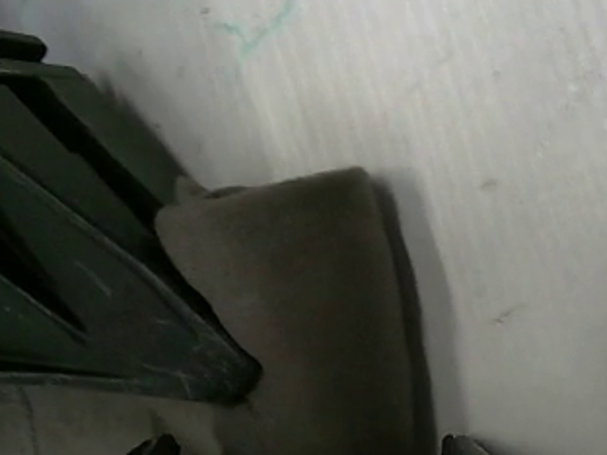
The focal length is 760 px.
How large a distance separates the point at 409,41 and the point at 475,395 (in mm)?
68

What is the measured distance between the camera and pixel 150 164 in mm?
176

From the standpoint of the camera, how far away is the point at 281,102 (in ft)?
0.554

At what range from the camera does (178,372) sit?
14.3 cm

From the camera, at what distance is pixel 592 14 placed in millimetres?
124

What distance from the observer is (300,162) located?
166 millimetres

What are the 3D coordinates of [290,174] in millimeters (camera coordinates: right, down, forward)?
(-3, -11, 168)

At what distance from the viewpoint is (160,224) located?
0.145 meters

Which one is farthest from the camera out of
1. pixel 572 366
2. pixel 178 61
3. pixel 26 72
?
pixel 178 61

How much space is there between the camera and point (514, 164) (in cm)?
13.4

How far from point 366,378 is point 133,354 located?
45mm

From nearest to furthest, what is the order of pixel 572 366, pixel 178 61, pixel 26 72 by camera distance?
pixel 572 366 < pixel 26 72 < pixel 178 61

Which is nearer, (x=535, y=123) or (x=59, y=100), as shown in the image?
(x=535, y=123)

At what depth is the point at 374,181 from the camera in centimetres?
15.4

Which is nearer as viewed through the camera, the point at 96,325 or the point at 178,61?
the point at 96,325

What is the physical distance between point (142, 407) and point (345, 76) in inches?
3.67

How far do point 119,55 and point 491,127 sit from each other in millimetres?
107

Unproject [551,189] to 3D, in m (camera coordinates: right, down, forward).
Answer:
(0.043, -0.006, 0.130)

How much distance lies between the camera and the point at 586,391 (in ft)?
0.417

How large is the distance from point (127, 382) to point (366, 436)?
0.048 metres

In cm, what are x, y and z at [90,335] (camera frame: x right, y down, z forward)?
(-4.1, 2.1, 14.9)

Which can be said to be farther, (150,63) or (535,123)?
(150,63)

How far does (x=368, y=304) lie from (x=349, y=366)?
1.2 centimetres
